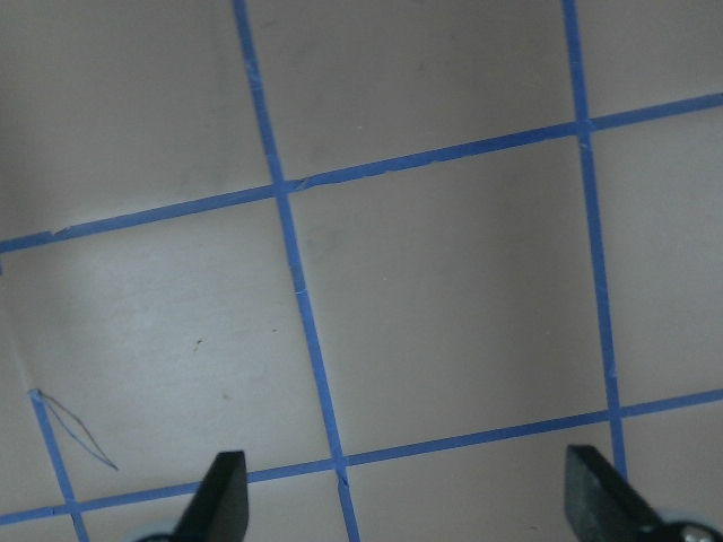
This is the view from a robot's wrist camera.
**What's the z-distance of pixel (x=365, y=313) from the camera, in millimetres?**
428 mm

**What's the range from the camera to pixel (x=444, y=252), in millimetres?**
416 mm

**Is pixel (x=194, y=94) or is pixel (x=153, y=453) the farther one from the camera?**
pixel (x=153, y=453)

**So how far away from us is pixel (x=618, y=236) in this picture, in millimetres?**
411 mm

